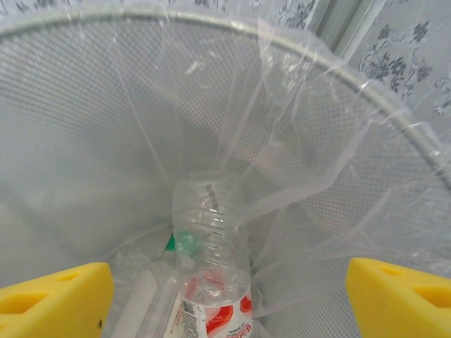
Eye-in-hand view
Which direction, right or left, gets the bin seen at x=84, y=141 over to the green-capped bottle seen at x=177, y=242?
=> Right.
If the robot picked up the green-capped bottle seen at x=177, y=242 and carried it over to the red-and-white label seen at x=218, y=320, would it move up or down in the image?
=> Down.
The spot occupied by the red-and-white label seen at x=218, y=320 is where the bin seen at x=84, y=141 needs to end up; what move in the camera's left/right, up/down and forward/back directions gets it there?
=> 87 mm right, then 149 mm down, then 54 mm forward.
